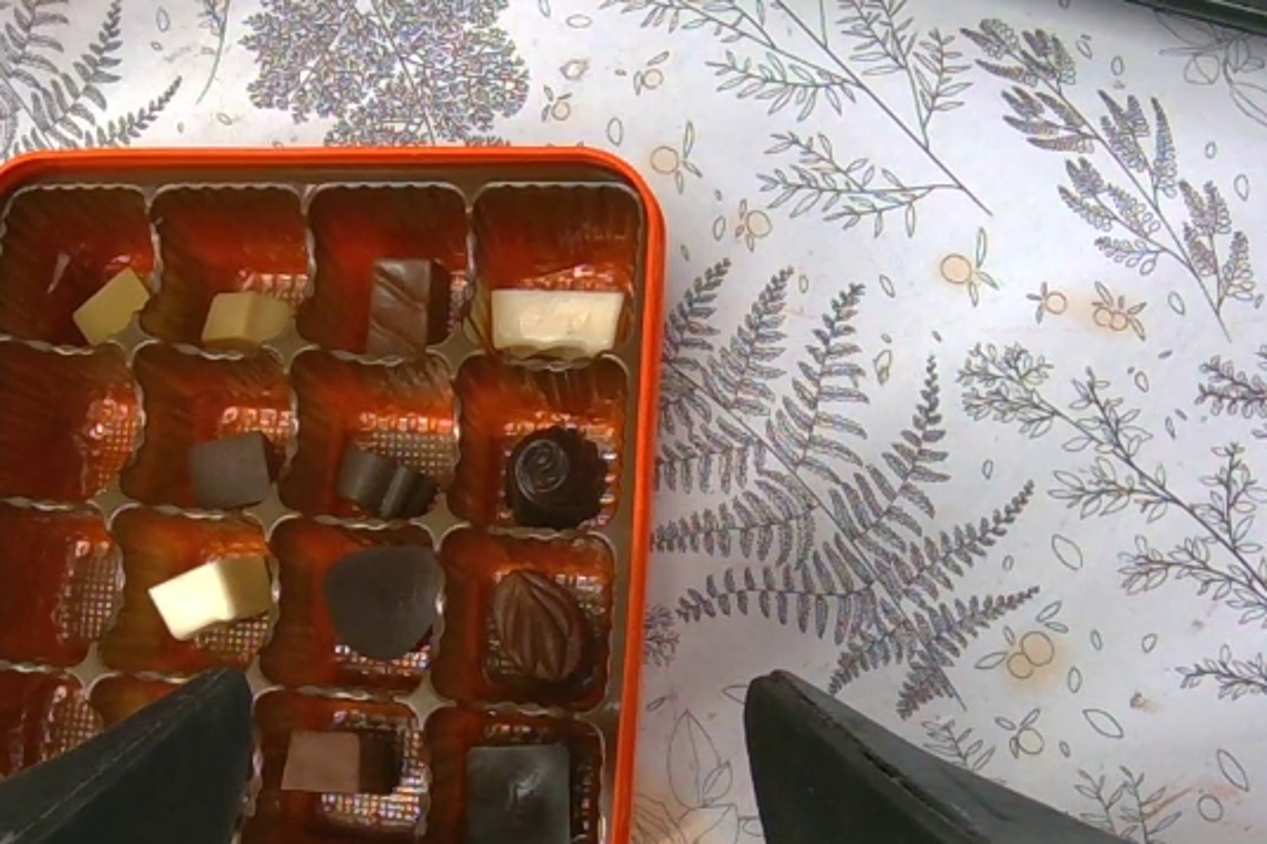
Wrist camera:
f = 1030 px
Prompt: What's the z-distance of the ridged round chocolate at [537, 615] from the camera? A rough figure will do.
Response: ~27 cm

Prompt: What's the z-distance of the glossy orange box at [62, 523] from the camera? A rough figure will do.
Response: ~28 cm

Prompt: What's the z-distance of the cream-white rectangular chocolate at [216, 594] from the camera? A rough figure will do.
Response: ~27 cm

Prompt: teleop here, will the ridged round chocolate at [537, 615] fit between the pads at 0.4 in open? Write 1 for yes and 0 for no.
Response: 0

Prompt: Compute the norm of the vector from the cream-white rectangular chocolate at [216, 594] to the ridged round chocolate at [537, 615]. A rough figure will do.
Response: ~8 cm

